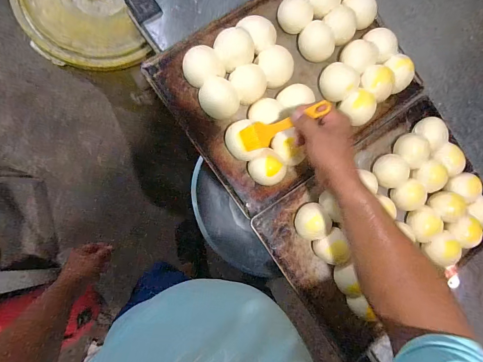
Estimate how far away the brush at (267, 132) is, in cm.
44.8
